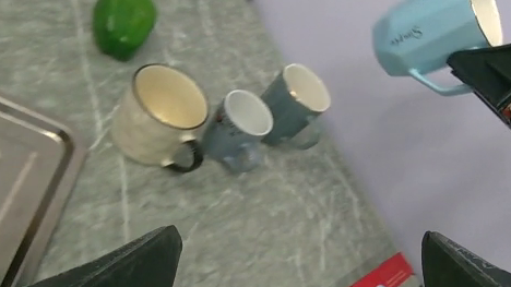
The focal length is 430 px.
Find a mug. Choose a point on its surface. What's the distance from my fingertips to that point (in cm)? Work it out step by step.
Where the fingertips would meet: pixel (299, 239), depth ~ 14.9 cm
Mug: pixel (450, 16), depth ~ 37.5 cm
Ahead = object depth - fingertip depth = 37.5 - 14.9 = 22.6 cm
Right of the fingertips ~ 12.4 cm
Down from the fingertips ~ -16.9 cm
Total distance = sqrt(ahead**2 + right**2 + down**2) = sqrt(22.6**2 + 12.4**2 + (-16.9)**2) = 30.8 cm
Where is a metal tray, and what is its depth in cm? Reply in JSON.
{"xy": [25, 157], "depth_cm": 42.2}
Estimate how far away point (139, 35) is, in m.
0.542
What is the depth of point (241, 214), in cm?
56.8
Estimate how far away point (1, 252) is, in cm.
36.9
